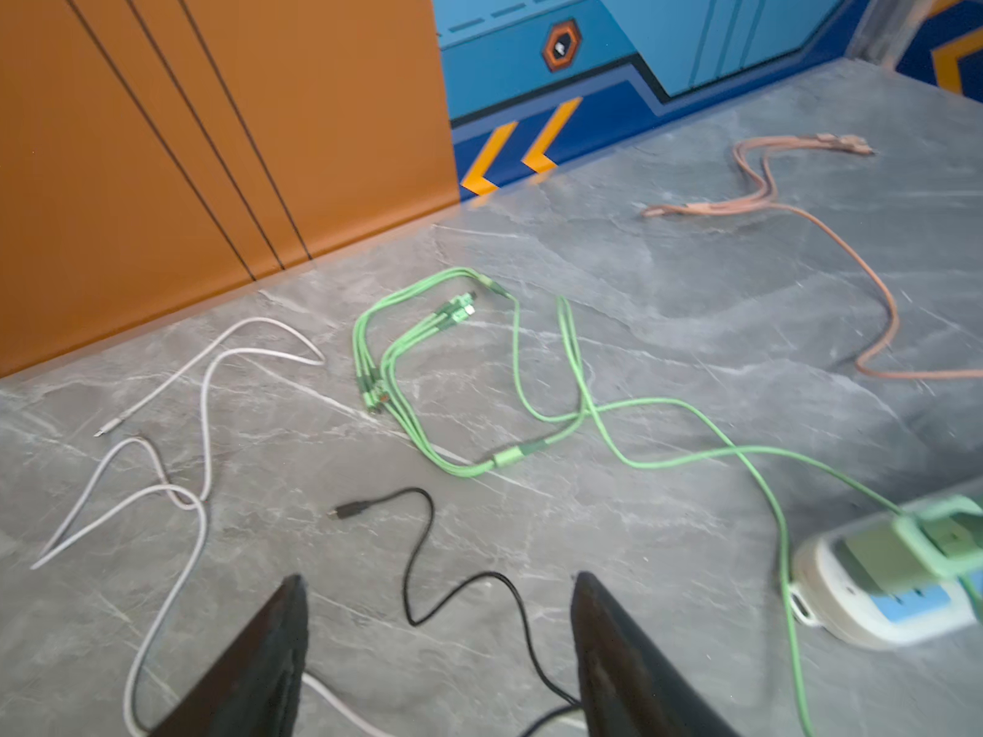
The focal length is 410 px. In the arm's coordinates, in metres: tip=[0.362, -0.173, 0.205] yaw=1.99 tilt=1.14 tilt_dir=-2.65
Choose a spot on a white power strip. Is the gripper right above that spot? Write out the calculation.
White power strip: pixel (879, 623)
Going straight down, the gripper lands at: (489, 663)
Error right in the picture ≈ 0.196 m
Error up in the picture ≈ 0.011 m
Picture right, in the arm's axes = (cos(yaw), sin(yaw)) = (cos(1.99), sin(1.99)) = (-0.407, 0.913)
Picture up, in the arm's axes = (-sin(yaw), cos(yaw)) = (-0.913, -0.407)
Move = error right × picture right + error up × picture up = 0.196 × (-0.407, 0.913) + 0.011 × (-0.913, -0.407) = (-0.090, 0.174) m
Goal = tip + move = (0.362, -0.173) + (-0.090, 0.174) = (0.272, 0.001) m
Length of the move = √((-0.090)² + 0.174²) = 0.196 m
Lined up (within 0.02 m)? 0.196 ≥ 0.02, so no
